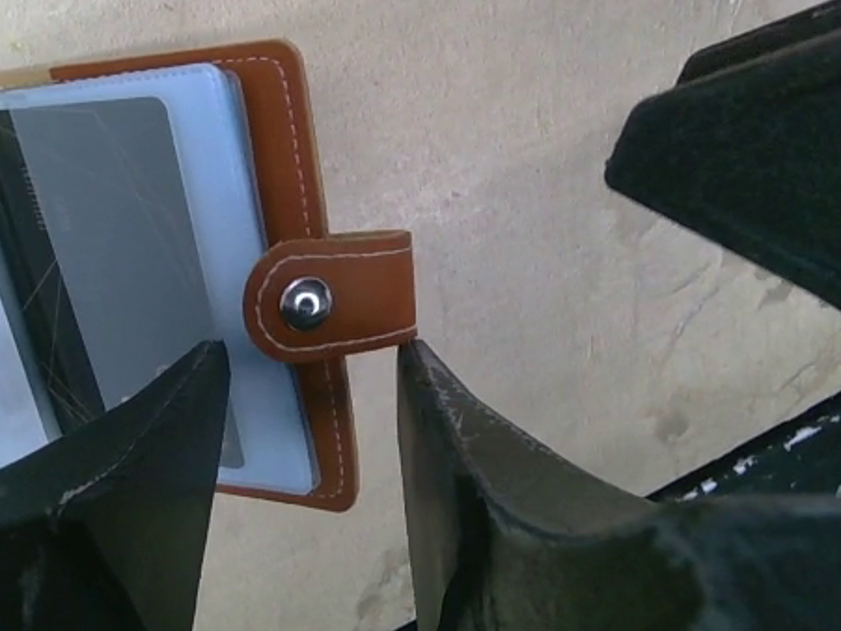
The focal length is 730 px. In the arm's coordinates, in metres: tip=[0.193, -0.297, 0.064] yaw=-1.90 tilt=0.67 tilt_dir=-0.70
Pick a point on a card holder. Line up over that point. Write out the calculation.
Card holder: at (364, 269)
Spot straight below the gripper: (310, 356)
Offset right in the image ≈ 0.006 m
Offset up in the image ≈ 0.021 m
Image right, in the arm's axes = (cos(yaw), sin(yaw)) = (cos(-1.90), sin(-1.90)) = (-0.323, -0.946)
Image up, in the arm's axes = (-sin(yaw), cos(yaw)) = (0.946, -0.323)
Move = offset right * image right + offset up * image up = 0.006 * (-0.323, -0.946) + 0.021 * (0.946, -0.323) = (0.018, -0.012) m
Goal = tip + move = (0.193, -0.297) + (0.018, -0.012) = (0.211, -0.309) m
Length of the move = sqrt(0.018^2 + (-0.012)^2) = 0.022 m
Lined up before the move (within 0.02 m)? 0.022 >= 0.02, so no
